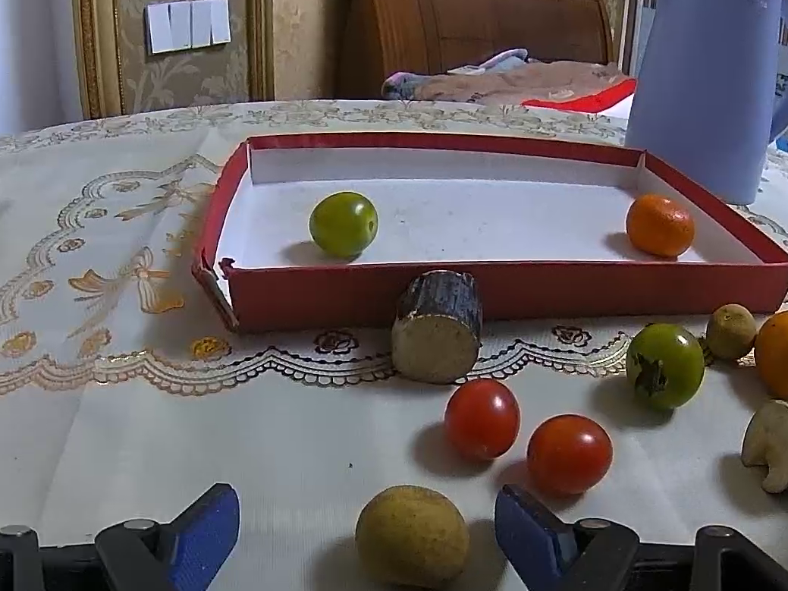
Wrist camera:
Q: Where along the depth axis is the tray, counting from the camera, in centimeters? Digits only.
A: 23.9
Q: Teleop here, how wide is the longan so I can set the jaws, in centimeters? Digits only.
A: 3.0
Q: How far from the tray at (496, 290) is the longan at (412, 537), in centimeters? Digits only.
A: 13.3
